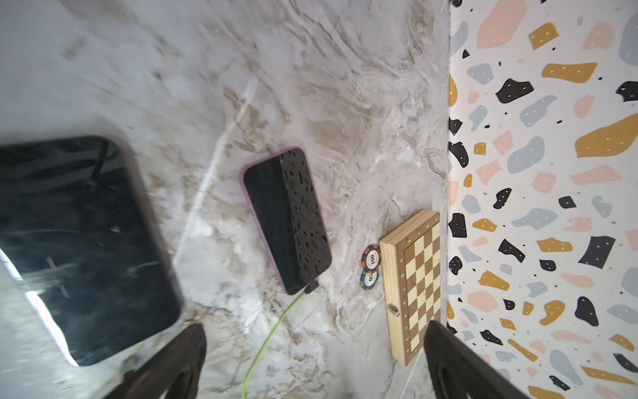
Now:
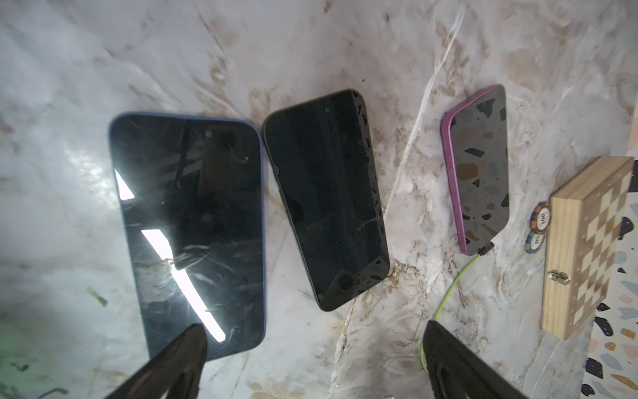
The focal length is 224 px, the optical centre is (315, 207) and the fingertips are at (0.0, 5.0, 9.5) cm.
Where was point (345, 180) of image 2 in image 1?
[99, 224]
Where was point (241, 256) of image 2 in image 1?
out of view
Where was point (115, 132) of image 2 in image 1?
out of view
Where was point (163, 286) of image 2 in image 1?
out of view
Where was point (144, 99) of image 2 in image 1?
out of view
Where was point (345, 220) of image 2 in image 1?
[100, 265]
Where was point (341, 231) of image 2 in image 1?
[94, 277]
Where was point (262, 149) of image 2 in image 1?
out of view
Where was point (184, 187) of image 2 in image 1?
out of view
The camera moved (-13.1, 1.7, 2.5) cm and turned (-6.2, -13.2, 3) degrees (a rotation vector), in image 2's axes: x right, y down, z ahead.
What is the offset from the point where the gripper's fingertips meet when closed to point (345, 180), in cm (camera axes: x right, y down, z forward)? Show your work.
Same point in image 1: (99, 224)
Lens distortion: small
With the camera's turn undone = (99, 224) rotated by (6.2, 13.2, -3) degrees = (183, 207)
Parallax in x = 183 - 345 = -162 px
Pixels from centre = 183 - 315 = -132 px
Depth = (focal length * move right - pixels from centre * move ahead) / parallax = (224 * (-13.1) - (-132) * 2.5) / (-162) = (-2934.4 - (-330)) / (-162) = -2604.4 / (-162) = 16.1 cm
Right of the camera = (x - centre x) * depth / focal length = (345 - 315) * 16.1 / 224 = 2.2 cm
Down from the camera = (y - centre y) * depth / focal length = (180 - 207) * 16.1 / 224 = -1.9 cm
Offset = (right, down, depth) - fingertips = (2.2, -1.9, 16.1) - (0.0, 5.0, 9.5) = (2.2, -6.9, 6.6) cm
Between the fingers? no
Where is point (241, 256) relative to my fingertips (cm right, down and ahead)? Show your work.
Same point in image 1: out of view, so can't triangulate
Estimated depth: about 14.3 cm
Right of the camera: about -4.7 cm
Down from the camera: about 2.9 cm
Offset = (right, down, depth) - fingertips = (-4.7, 2.9, 14.3) - (0.0, 5.0, 9.5) = (-4.7, -2.1, 4.8) cm
Between the fingers? no
